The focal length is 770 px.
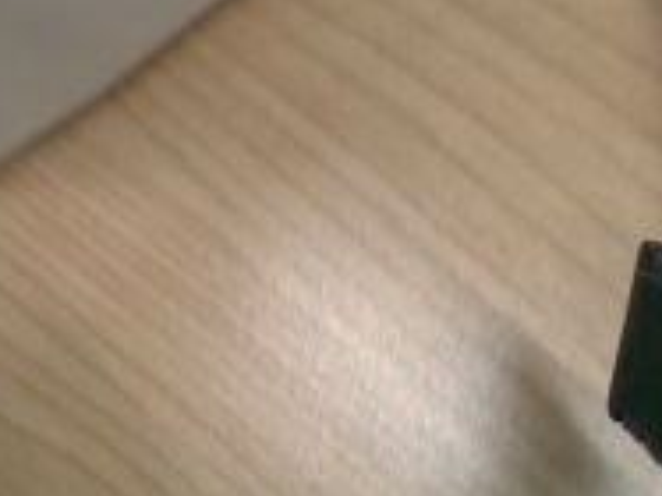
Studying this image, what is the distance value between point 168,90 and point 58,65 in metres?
0.02

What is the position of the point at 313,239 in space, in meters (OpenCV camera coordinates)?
(-0.003, -0.001, 0.121)

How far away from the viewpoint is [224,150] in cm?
12.4

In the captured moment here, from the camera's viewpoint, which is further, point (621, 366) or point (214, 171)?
point (214, 171)

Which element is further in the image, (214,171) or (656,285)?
(214,171)

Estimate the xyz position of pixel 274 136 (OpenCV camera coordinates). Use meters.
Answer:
(-0.010, -0.018, 0.126)

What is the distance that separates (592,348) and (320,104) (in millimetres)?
55

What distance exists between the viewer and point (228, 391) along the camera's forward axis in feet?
0.36

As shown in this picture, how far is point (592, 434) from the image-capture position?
0.12 meters

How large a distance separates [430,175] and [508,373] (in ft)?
0.11

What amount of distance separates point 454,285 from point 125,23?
6.4 cm

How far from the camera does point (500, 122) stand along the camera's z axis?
0.13 metres

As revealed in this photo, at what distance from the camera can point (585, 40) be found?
142 mm

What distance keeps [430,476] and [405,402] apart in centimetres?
1.0

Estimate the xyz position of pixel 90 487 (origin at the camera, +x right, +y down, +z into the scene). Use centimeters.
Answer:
(-3.3, 3.3, 10.2)

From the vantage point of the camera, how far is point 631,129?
0.447ft

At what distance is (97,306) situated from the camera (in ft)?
0.36

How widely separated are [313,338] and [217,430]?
19mm

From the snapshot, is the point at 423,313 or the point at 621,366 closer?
the point at 621,366

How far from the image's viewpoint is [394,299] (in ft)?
0.39

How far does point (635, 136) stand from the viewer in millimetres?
136
